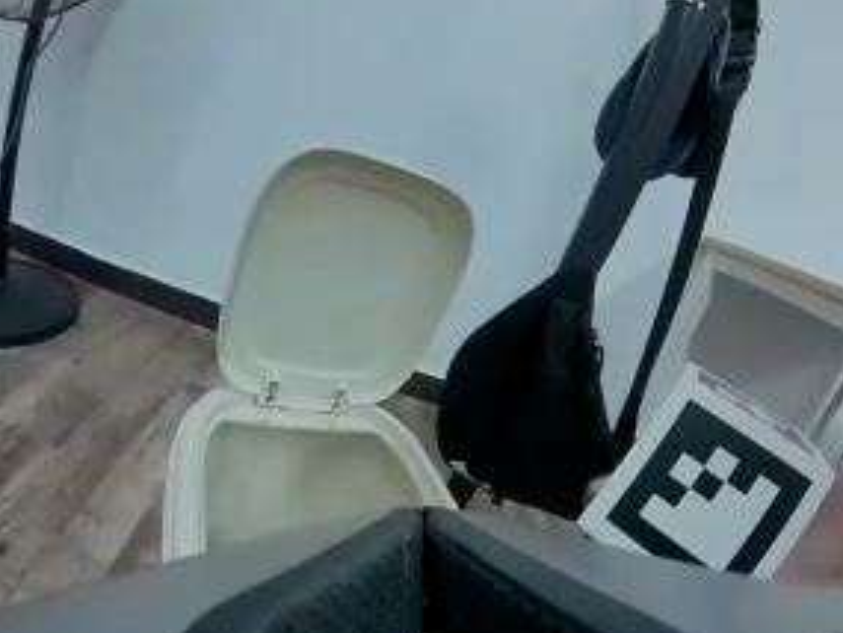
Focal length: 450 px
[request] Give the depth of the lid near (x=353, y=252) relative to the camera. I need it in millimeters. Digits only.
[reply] 369
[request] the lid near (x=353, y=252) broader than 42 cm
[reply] no
